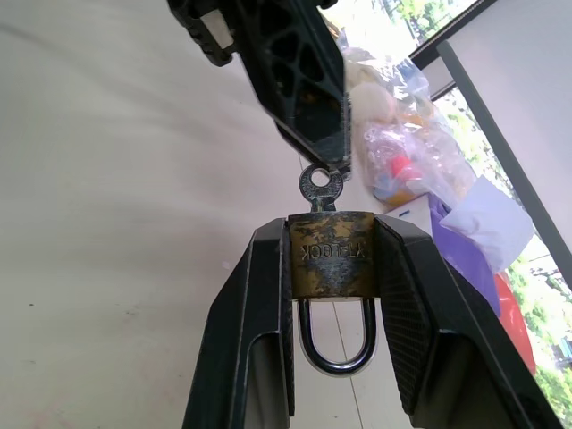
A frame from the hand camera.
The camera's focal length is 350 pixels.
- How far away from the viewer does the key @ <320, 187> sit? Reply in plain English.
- Seen from the camera, the key @ <320, 187> lies at a depth of 4.2 in.
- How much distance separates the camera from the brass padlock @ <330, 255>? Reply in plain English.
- Measured from the camera, the brass padlock @ <330, 255> is 3.6 in away.
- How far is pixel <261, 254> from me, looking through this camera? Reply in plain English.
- From where the picture was taken, pixel <261, 254> is about 2.9 in away.
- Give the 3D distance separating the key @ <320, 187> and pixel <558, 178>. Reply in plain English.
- Straight-line distance, the key @ <320, 187> to pixel <558, 178>: 27.6 in.
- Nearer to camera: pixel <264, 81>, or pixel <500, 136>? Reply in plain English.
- Pixel <264, 81> and pixel <500, 136> differ in depth, and the closer of them is pixel <264, 81>.
